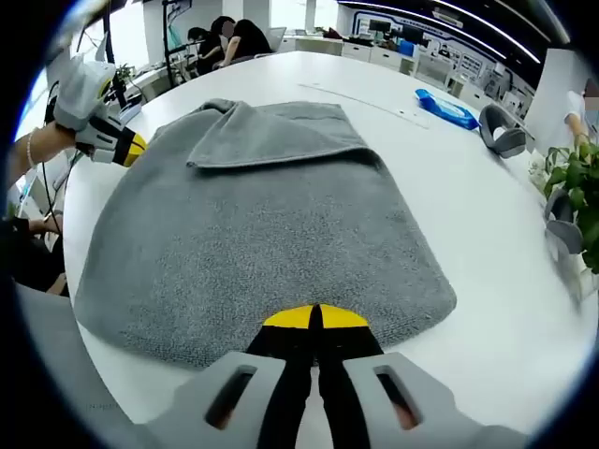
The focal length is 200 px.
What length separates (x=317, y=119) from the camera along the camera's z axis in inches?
9.71

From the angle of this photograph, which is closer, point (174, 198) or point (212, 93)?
point (174, 198)

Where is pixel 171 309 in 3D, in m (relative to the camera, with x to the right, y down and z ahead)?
(-0.095, 0.063, 0.101)

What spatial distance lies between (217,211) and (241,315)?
8.7cm

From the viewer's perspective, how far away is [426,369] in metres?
0.092

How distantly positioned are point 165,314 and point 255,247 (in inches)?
3.39

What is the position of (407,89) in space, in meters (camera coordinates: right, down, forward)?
(0.302, -0.398, 0.460)

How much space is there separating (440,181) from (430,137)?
0.121 metres

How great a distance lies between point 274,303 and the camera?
0.371ft

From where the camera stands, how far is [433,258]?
0.127m

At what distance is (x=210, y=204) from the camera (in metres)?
0.156

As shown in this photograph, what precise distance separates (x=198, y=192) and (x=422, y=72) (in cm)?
273.9

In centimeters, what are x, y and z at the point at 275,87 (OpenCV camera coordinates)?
(-7.4, -28.5, 35.9)

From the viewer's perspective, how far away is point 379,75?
0.527 metres

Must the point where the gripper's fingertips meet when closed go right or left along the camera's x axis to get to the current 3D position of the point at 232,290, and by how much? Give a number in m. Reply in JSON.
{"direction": "left", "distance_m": 0.061}

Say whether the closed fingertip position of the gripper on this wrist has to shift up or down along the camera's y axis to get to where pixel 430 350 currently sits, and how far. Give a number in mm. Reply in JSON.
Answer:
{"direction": "down", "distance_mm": 41}

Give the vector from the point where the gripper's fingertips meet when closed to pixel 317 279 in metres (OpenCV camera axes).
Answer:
(-0.006, -0.016, -0.005)

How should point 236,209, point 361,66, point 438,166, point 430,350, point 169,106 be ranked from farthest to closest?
point 361,66 > point 169,106 > point 438,166 > point 236,209 > point 430,350

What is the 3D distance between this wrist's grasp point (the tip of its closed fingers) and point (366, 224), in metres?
0.063

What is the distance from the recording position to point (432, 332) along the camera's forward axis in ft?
0.356

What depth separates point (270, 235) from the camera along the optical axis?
0.141 m

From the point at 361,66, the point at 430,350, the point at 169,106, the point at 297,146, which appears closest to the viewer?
the point at 430,350

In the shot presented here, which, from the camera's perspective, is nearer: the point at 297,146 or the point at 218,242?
the point at 218,242

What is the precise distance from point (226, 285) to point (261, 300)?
0.084ft

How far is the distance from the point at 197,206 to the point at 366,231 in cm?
14.3

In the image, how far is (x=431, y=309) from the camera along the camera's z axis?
0.104 m

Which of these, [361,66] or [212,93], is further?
[361,66]
